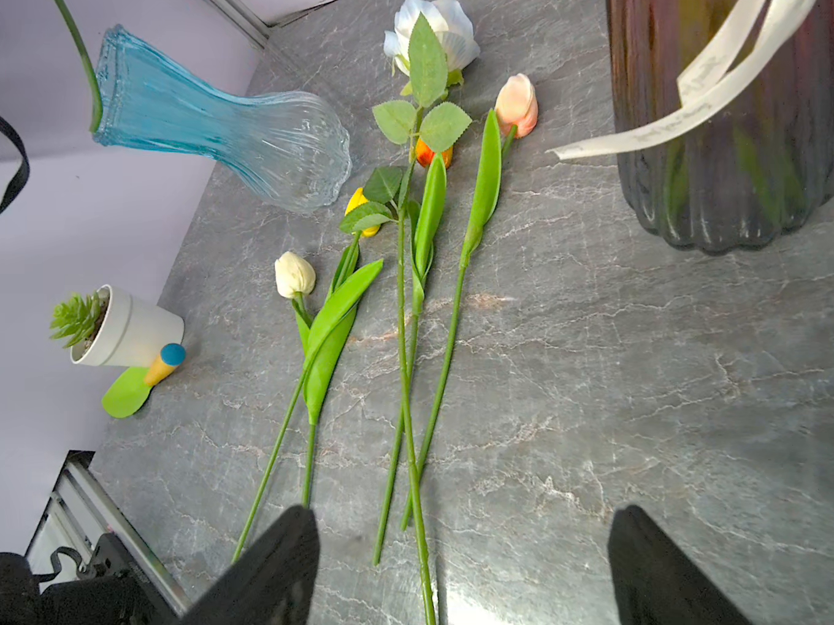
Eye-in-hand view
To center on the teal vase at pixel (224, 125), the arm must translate left.
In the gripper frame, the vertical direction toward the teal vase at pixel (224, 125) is up.
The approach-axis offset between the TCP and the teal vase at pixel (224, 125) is 31.6 centimetres.
